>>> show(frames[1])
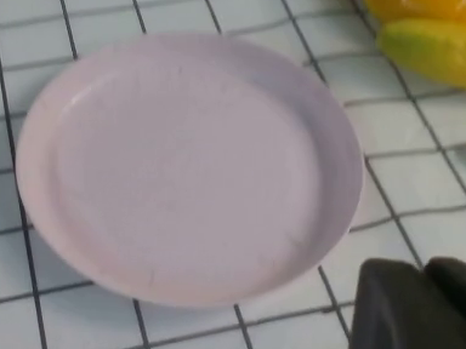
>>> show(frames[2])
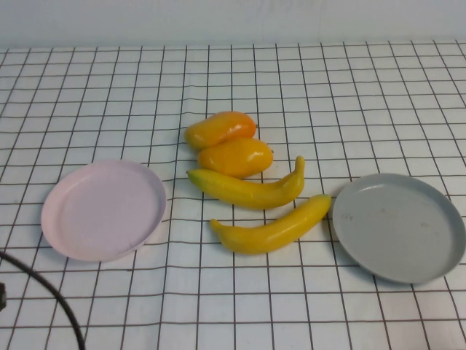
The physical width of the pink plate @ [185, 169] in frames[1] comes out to 7.2 in.
